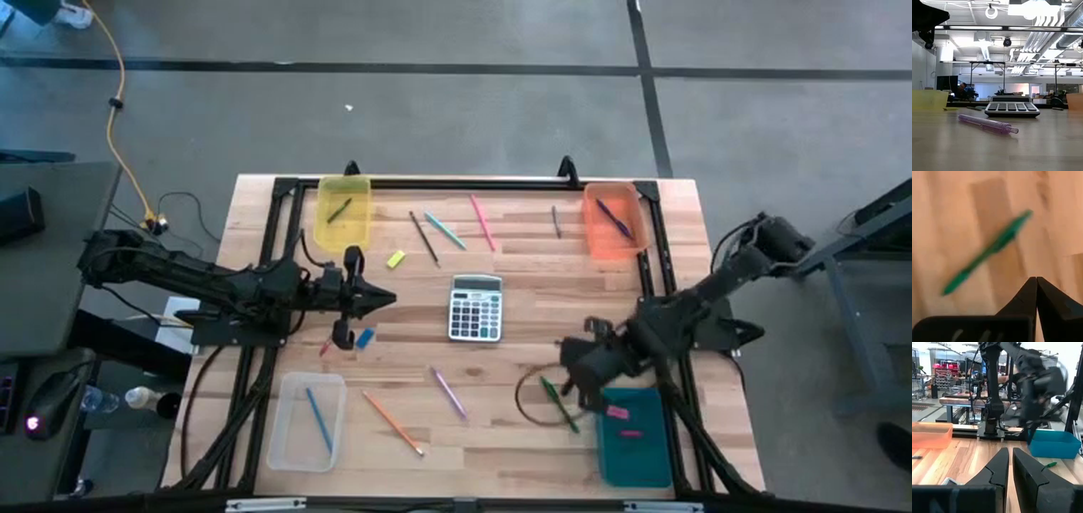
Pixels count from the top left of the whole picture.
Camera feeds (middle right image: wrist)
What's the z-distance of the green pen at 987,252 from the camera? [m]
The camera is separated from the green pen at 987,252 by 0.180 m.

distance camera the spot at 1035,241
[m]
From the viewpoint of this photo, the spot at 1035,241 is 0.165 m away.

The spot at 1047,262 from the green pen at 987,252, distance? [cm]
The straight-line distance between the spot at 1047,262 and the green pen at 987,252 is 6.8 cm.

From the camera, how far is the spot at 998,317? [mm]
The camera sees the spot at 998,317 at a depth of 36 mm.

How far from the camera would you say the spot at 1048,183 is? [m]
The camera sees the spot at 1048,183 at a depth of 0.157 m.

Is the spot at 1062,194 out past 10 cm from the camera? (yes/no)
Yes.

